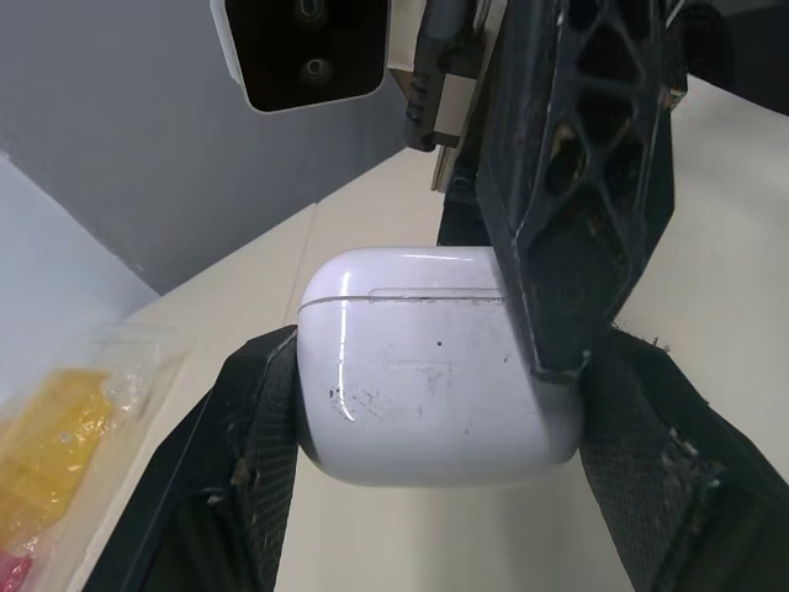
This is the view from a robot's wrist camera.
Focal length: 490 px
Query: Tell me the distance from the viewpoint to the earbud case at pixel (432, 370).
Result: about 7.8 cm
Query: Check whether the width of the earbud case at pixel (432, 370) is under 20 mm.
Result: no
